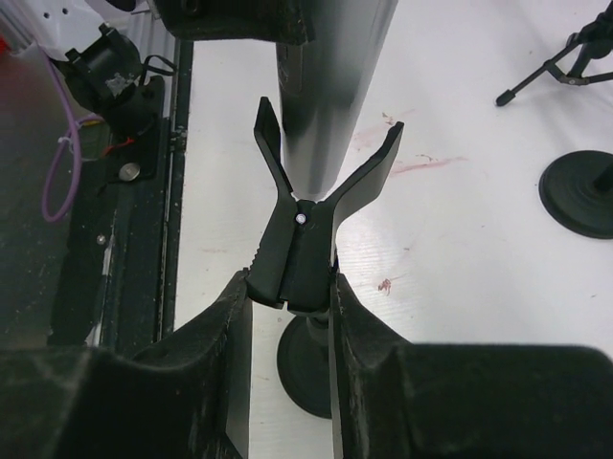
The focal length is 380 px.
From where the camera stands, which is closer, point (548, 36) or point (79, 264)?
point (79, 264)

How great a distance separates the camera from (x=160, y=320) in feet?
1.369

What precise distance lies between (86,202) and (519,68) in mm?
623

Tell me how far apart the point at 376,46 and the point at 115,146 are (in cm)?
52.9

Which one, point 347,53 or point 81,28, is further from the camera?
point 81,28

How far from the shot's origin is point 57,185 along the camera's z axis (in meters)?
0.523

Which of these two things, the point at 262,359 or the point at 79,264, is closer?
the point at 262,359

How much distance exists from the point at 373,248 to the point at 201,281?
19.9 centimetres

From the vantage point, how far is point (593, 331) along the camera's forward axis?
0.356m

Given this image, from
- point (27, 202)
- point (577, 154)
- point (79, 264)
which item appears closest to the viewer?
point (577, 154)

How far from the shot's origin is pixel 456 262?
1.326 ft

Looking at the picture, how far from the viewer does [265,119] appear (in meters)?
0.148

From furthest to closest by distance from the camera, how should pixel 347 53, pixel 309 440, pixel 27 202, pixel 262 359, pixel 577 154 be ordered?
pixel 27 202 → pixel 577 154 → pixel 262 359 → pixel 309 440 → pixel 347 53

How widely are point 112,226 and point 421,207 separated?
1.268 feet

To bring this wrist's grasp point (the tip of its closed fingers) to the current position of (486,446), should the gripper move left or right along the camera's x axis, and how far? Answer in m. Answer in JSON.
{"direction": "right", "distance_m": 0.021}

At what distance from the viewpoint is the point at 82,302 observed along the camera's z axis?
0.435 metres

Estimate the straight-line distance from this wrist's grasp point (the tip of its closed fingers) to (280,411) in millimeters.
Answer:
261

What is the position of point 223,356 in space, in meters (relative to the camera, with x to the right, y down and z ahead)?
(-0.021, 0.031, 0.093)

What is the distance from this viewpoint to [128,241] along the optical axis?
0.468 metres

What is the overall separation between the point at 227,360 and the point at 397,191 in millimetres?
387

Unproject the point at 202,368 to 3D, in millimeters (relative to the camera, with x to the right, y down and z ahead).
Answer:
(-21, 27, 75)

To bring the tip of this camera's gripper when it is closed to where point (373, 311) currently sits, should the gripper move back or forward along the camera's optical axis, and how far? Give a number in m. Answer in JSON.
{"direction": "forward", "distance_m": 0.243}

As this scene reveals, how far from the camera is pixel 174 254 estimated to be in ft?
1.488

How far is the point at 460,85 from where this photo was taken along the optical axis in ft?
1.697

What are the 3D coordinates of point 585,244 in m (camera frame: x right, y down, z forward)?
(0.294, 0.014, 0.395)

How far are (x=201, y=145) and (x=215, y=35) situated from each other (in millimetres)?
436

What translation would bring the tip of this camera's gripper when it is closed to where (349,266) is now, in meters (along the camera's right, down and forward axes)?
(0.050, 0.019, 0.268)
